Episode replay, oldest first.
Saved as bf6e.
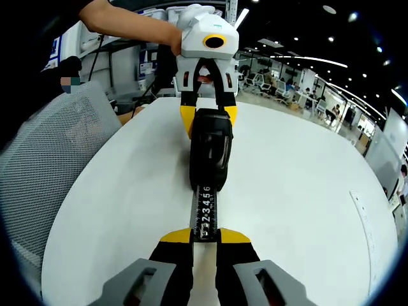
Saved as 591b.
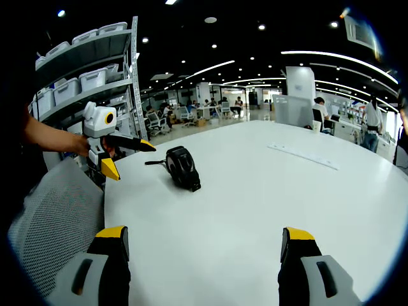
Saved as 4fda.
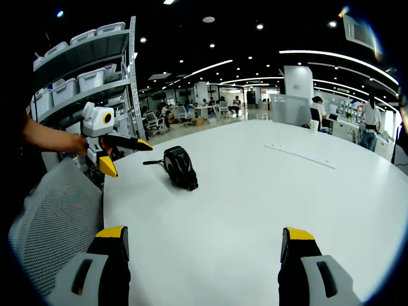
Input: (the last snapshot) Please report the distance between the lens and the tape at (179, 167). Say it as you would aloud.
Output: twenty-nine centimetres
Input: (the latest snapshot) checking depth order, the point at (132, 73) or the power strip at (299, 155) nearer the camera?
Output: the power strip at (299, 155)
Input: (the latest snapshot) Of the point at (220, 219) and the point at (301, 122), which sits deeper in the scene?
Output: the point at (301, 122)
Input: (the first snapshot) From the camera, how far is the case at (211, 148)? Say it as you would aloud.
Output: fourteen centimetres
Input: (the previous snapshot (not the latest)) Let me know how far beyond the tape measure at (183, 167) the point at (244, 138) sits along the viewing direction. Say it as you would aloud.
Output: thirty-three centimetres
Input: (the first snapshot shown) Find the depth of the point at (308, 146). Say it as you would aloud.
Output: thirty centimetres
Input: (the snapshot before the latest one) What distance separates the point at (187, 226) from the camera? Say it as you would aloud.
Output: twenty centimetres
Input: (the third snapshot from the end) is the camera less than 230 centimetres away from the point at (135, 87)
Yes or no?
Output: yes
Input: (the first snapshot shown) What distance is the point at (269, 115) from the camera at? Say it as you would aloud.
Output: forty-five centimetres
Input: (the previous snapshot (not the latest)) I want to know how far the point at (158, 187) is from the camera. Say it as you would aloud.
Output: thirty-two centimetres
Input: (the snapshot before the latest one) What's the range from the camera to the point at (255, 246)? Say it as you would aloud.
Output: fifteen centimetres
